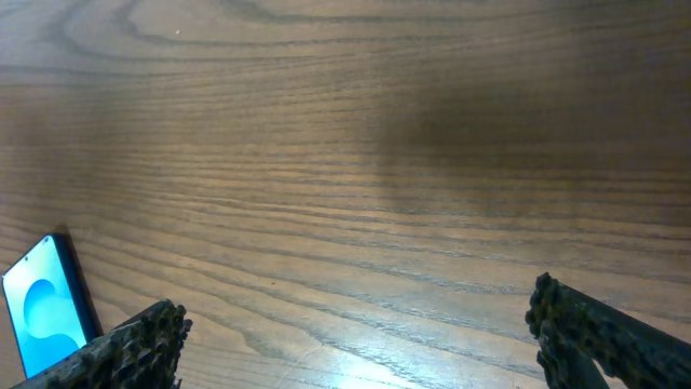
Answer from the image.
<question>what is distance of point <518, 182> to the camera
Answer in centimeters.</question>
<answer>17.8 centimeters.</answer>
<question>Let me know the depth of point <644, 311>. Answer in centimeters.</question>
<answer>15.4 centimeters.</answer>
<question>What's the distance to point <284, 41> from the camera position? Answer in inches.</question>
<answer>9.4 inches.</answer>
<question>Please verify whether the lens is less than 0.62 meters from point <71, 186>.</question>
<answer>Yes.</answer>
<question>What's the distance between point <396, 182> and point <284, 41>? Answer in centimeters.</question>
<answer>12.6 centimeters.</answer>
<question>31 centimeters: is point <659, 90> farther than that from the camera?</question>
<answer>No.</answer>
